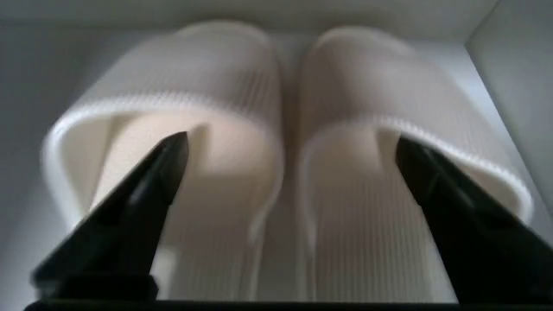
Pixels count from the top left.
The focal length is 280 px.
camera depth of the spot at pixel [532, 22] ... 7 in
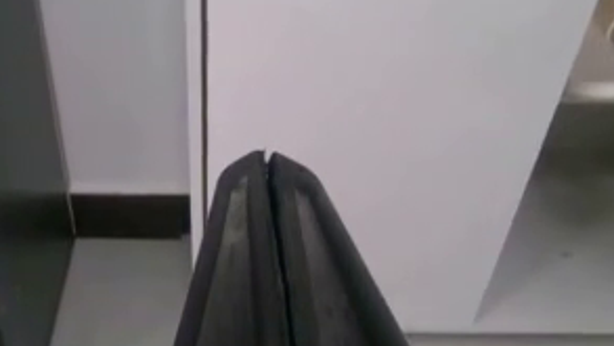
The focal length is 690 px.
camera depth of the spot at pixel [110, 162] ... 31 in
